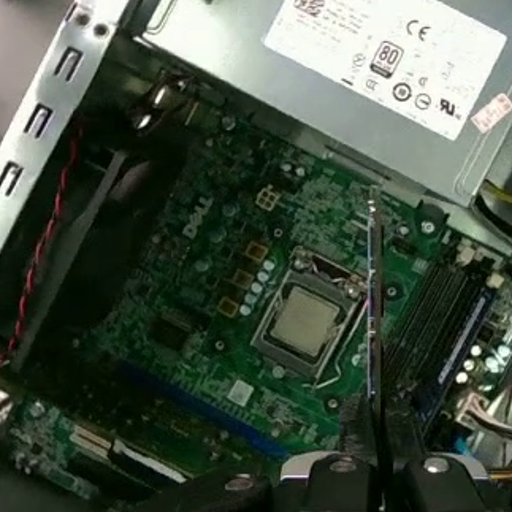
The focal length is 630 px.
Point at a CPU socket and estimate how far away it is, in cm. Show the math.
Location: (309, 316)
Edge pixels: (280, 365), (329, 281)
Size in the image = sqrt((329 - 280)^2 + (365 - 281)^2) = 97 px
Actual size: about 5.6 cm
Depth = focal length * actual size / size in the image = 630 * 5.6 / 97 = 36.4 cm
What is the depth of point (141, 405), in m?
0.335
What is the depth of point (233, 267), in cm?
36.9
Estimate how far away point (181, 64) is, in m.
0.240
